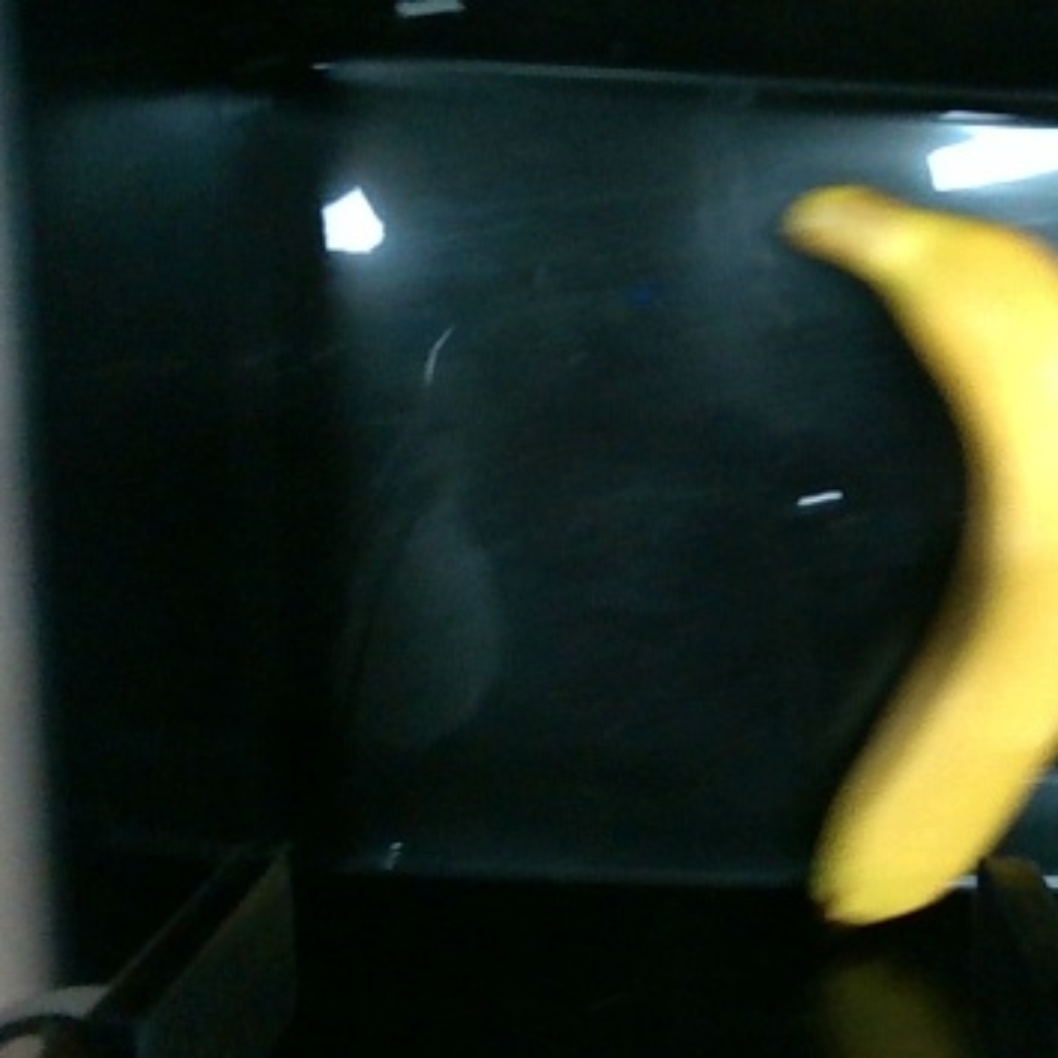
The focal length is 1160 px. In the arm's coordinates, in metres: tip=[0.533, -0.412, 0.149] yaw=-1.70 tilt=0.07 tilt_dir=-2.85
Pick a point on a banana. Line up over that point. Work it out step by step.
Banana: at (1008, 566)
Going straight down, the gripper lands at: (651, 632)
Error right in the image ≈ 0.085 m
Error up in the image ≈ 0.025 m
Image right, in the arm's axes = (cos(yaw), sin(yaw)) = (cos(-1.70), sin(-1.70)) = (-0.129, -0.992)
Image up, in the arm's axes = (-sin(yaw), cos(yaw)) = (0.992, -0.129)
Move = error right · image right + error up · image up = 0.085 · (-0.129, -0.992) + 0.025 · (0.992, -0.129) = (0.014, -0.088) m
Goal = tip + move = (0.533, -0.412) + (0.014, -0.088) = (0.547, -0.500) m
Distance to move = √(0.014² + (-0.088)²) = 0.089 m
Lined up before moving (within 0.02 m)? 0.089 ≥ 0.02, so no
